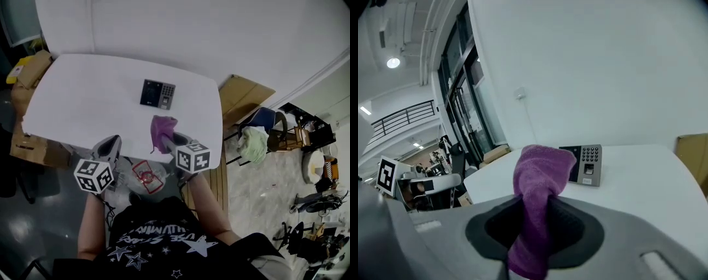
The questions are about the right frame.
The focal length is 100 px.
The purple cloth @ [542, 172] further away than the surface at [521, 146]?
No
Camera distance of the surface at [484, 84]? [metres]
1.584 metres
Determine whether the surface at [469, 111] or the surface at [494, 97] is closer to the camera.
The surface at [494, 97]
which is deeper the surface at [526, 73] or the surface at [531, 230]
The surface at [526, 73]
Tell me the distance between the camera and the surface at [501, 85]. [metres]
0.904 metres
